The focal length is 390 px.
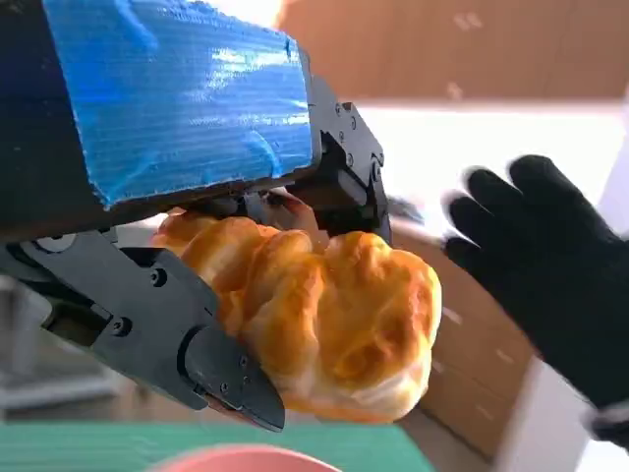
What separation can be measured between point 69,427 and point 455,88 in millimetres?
1984

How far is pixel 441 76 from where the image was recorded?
1.92 m

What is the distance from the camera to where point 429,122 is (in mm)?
2166

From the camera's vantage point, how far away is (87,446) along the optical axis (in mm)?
356

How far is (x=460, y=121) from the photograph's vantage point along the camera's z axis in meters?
2.02

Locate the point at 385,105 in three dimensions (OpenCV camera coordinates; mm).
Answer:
(419, -766, 2221)

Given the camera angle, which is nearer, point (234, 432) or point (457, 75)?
point (234, 432)

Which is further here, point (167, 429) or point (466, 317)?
point (466, 317)

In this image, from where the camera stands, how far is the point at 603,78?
1.41 meters

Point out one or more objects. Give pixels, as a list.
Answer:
- bread (314,320)

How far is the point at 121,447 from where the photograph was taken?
0.37 meters

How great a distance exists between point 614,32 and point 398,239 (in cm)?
119.2

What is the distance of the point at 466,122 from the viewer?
1994 millimetres

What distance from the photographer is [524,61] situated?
1.62 metres

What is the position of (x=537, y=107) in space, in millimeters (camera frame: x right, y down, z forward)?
(942, -550, 1607)

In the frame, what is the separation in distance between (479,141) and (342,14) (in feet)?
4.23

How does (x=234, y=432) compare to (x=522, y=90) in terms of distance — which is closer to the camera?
(x=234, y=432)

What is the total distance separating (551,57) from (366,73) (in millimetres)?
1043
